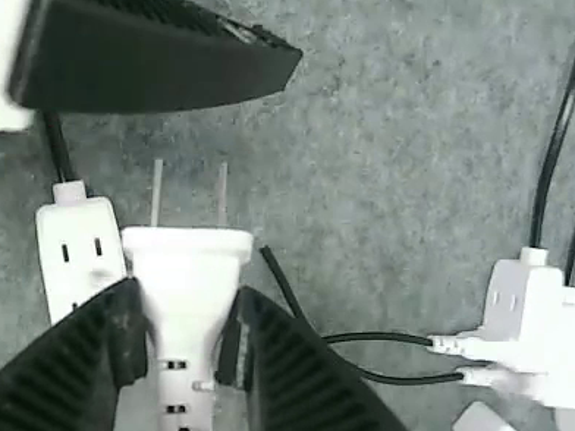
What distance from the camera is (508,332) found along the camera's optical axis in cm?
31.6

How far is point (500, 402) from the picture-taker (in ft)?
1.14

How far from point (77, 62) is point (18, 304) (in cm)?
15.8

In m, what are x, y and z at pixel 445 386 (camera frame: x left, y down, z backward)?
(-0.077, 0.084, -0.335)

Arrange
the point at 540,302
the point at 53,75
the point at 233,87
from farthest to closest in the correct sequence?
the point at 540,302, the point at 233,87, the point at 53,75

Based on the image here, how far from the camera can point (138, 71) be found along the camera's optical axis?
0.13m

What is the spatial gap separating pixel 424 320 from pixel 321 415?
23.4 cm

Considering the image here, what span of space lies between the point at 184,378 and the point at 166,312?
1.3cm

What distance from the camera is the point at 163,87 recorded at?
0.14m

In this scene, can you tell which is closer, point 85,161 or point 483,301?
point 85,161

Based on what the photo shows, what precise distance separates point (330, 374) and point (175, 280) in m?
0.04

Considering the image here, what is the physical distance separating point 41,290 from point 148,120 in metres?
0.08

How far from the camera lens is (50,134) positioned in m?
0.24

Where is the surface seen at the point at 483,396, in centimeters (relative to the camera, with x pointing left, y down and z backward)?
(-9.7, 9.1, -34.4)

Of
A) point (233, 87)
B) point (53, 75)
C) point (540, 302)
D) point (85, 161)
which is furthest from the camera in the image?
point (540, 302)

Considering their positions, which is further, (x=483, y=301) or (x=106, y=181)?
(x=483, y=301)

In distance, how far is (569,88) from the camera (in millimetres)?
331

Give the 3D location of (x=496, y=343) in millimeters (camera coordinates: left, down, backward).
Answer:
(-93, 58, -309)

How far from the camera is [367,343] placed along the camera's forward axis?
312 millimetres

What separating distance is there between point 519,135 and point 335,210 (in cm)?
10.1

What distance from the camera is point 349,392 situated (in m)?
0.10

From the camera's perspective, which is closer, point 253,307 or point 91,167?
point 253,307

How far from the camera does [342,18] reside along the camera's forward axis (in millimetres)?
281
